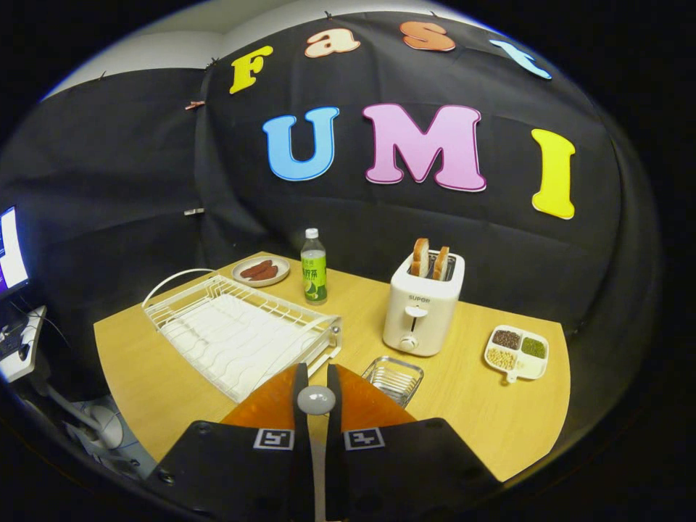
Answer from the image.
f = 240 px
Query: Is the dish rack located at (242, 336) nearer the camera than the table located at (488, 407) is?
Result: no
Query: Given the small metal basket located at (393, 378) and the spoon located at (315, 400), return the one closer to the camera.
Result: the spoon
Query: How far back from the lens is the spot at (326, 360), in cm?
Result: around 40.9 cm
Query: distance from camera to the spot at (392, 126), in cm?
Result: around 58.6 cm
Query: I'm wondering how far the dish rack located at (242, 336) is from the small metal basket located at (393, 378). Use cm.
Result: around 32.9 cm
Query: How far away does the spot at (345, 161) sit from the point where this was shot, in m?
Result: around 0.693 m
